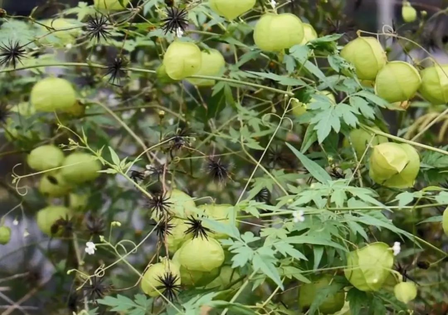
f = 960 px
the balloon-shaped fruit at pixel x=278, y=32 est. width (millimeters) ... 33
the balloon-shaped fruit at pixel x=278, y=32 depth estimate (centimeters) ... 63
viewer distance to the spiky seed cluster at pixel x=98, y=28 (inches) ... 25
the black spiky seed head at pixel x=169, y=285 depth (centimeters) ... 56
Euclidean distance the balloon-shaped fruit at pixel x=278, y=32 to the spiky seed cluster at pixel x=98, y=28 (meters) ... 0.12
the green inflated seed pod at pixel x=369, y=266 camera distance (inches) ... 22
